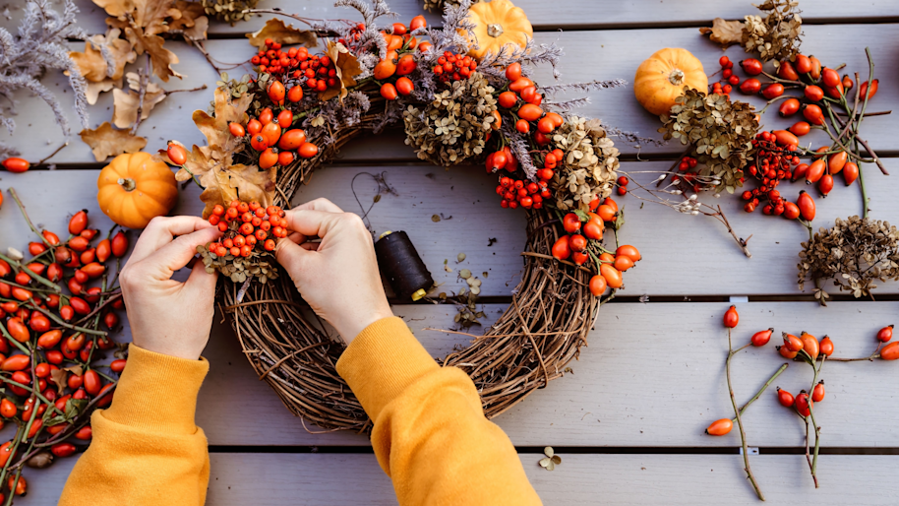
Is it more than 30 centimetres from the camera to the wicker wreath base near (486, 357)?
yes
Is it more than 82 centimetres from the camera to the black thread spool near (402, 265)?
no
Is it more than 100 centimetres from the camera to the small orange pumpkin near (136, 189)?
no
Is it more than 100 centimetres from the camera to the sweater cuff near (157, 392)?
no
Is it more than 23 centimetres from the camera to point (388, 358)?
yes
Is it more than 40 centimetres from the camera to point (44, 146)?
yes
